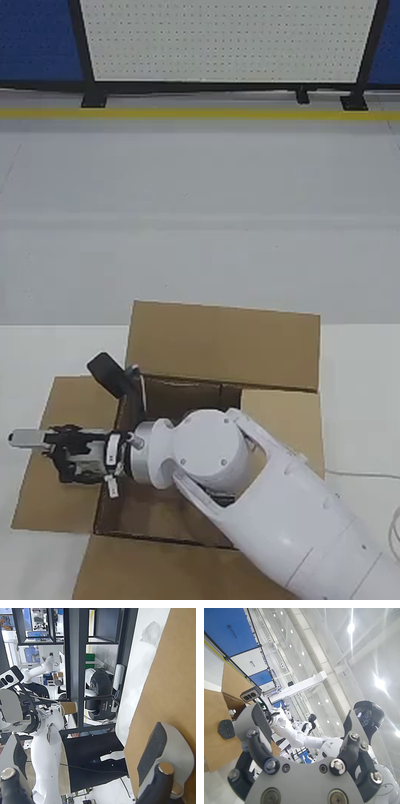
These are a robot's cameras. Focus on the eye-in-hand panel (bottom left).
Give me the range from the camera to point (163,754).
Answer:
78 millimeters
Is it the case that point (103,737) is closer to the camera than point (85,612)?
Answer:
nope
I want to know how far point (92,765) is from the camera.
Answer:
840 millimeters
Does the camera see point (105,776) at a greater distance than point (168,787)?
Answer:
yep
What's the distance from my viewpoint to point (156,768)?
Answer:
72 millimeters
